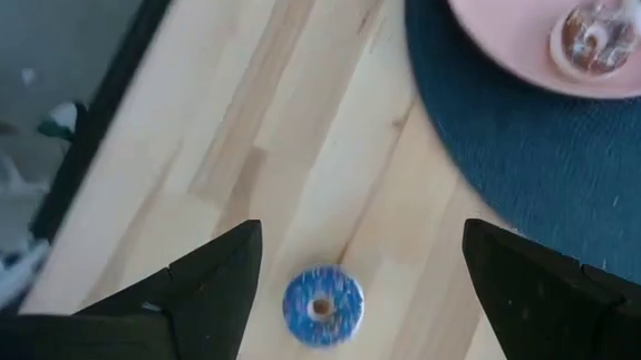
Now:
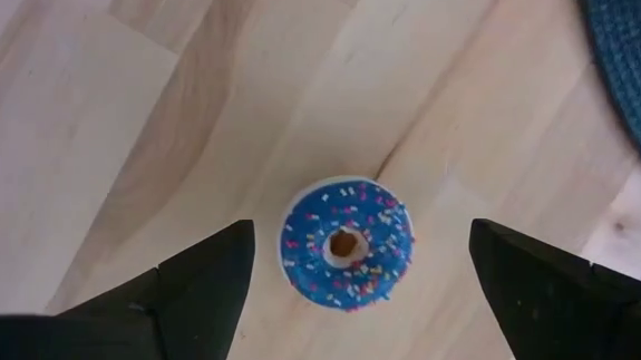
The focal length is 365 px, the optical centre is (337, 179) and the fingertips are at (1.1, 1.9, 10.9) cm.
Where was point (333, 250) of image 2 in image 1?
[314, 310]
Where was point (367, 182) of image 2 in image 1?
[330, 266]
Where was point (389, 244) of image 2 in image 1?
[346, 304]
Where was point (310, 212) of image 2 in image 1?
[300, 287]
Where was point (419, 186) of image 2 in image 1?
[366, 265]
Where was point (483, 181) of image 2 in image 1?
[407, 255]
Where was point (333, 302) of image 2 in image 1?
[315, 340]
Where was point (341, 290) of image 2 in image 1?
[319, 333]
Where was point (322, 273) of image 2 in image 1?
[308, 324]
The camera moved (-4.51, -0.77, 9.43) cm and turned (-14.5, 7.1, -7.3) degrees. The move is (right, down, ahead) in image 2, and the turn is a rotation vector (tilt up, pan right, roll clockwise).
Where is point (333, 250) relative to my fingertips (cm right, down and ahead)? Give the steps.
In image 1: (314, 310)
Lens distortion: small
Without the rotation = (314, 310) rotated by (14.5, -7.1, 7.3) degrees = (260, 207)
Disparity in x = 260 - 333 = -73 px
Pixels from centre = 260 - 337 = -77 px
Depth = (focal length × move right - pixels from centre × move ahead) / disparity = (365 × (-4.51) - (-77) × 9.43) / (-73) = (-1646.15 - (-726.11)) / (-73) = -920.04 / (-73) = 12.6 cm
Right of the camera = (x - centre x) × depth / focal length = (333 - 337) × 12.6 / 365 = -0.1 cm
Down from the camera = (y - centre y) × depth / focal length = (250 - 179) × 12.6 / 365 = 2.5 cm
Offset = (right, down, depth) - fingertips = (-0.1, 2.5, 12.6) - (1.1, 1.9, 10.9) = (-1.2, 0.6, 1.7) cm
If I closed now, would that point be between the fingertips? maybe
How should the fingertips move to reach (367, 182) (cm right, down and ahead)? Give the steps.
In image 1: (330, 266)
Lens distortion: small
Without the rotation = (330, 266) rotated by (14.5, -7.1, 7.3) degrees = (280, 168)
Disparity in x = 280 - 367 = -87 px
Pixels from centre = 280 - 337 = -57 px
Depth = (focal length × move right - pixels from centre × move ahead) / disparity = (365 × (-4.51) - (-57) × 9.43) / (-87) = (-1646.15 - (-537.51)) / (-87) = -1108.64 / (-87) = 12.7 cm
Right of the camera = (x - centre x) × depth / focal length = (367 - 337) × 12.7 / 365 = 1.0 cm
Down from the camera = (y - centre y) × depth / focal length = (182 - 179) × 12.7 / 365 = 0.1 cm
Offset = (right, down, depth) - fingertips = (1.0, 0.1, 12.7) - (1.1, 1.9, 10.9) = (-0.1, -1.8, 1.8) cm
If I closed now, would that point be between the fingertips? no
